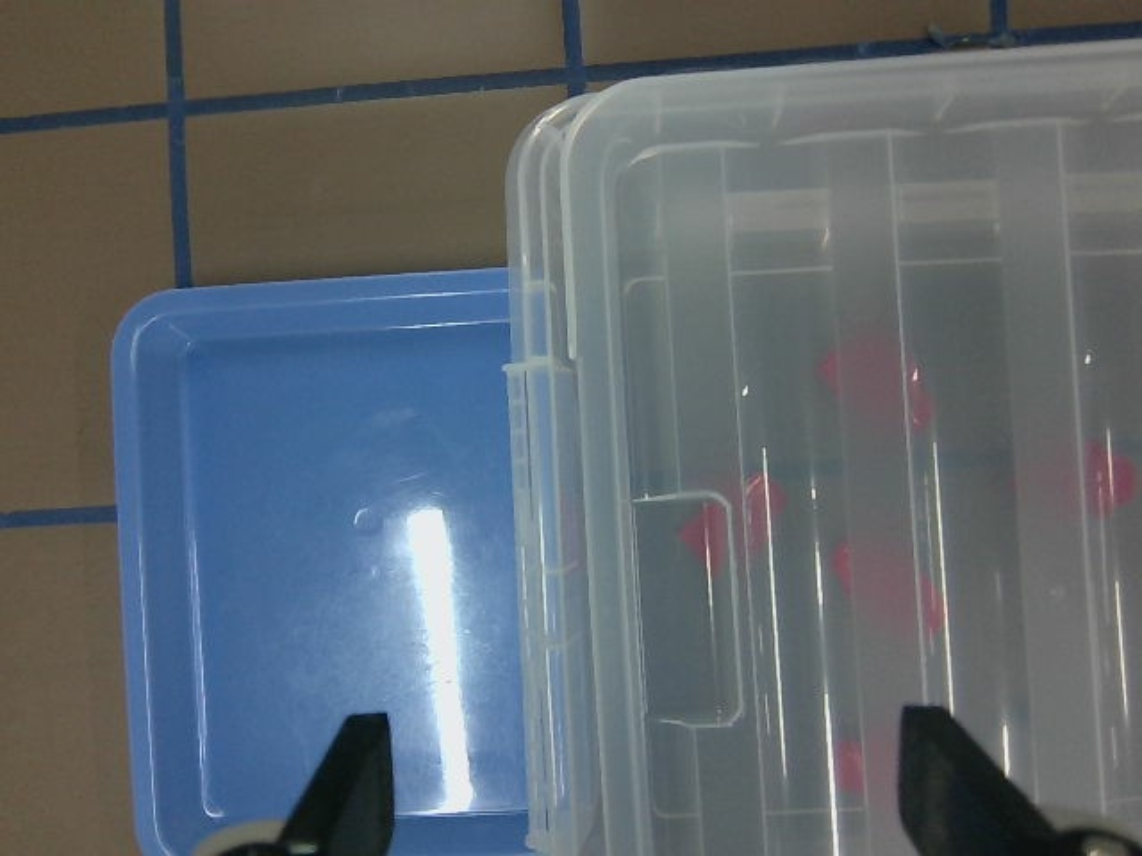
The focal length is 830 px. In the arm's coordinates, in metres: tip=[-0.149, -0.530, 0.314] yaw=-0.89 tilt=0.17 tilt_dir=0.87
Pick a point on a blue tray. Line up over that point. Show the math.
Blue tray: pixel (314, 468)
Going straight down, the gripper lands at: (620, 561)
Error right in the image ≈ -0.177 m
Error up in the image ≈ 0.056 m
Image right, in the arm's axes = (cos(yaw), sin(yaw)) = (cos(-0.89), sin(-0.89)) = (0.629, -0.777)
Image up, in the arm's axes = (-sin(yaw), cos(yaw)) = (0.777, 0.629)
Move = error right · image right + error up · image up = -0.177 · (0.629, -0.777) + 0.056 · (0.777, 0.629) = (-0.068, 0.173) m
Target = tip + move = (-0.149, -0.530) + (-0.068, 0.173) = (-0.217, -0.357) m
Length of the move = √((-0.068)² + 0.173²) = 0.186 m
Lined up before moving (within 0.02 m)? 0.186 ≥ 0.02, so no
